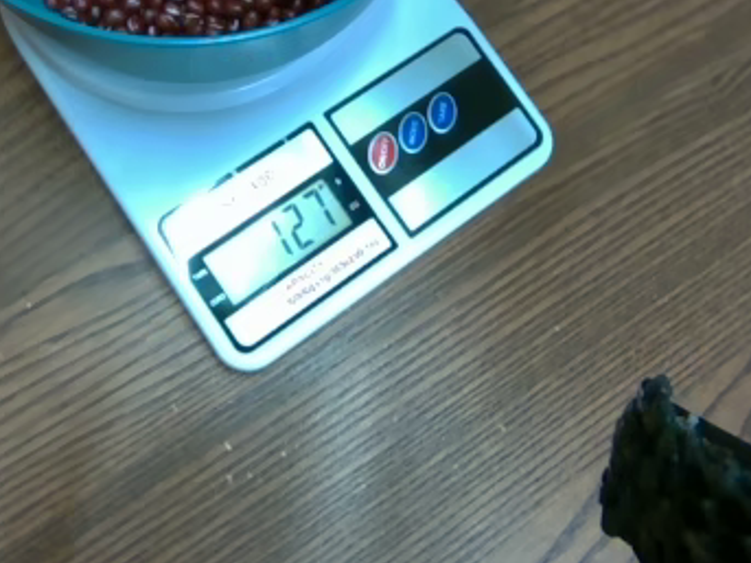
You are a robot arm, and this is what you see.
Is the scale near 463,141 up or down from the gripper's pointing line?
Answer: Down
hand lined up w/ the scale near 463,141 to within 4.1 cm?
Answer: No
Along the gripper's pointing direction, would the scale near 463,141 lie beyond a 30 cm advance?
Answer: No
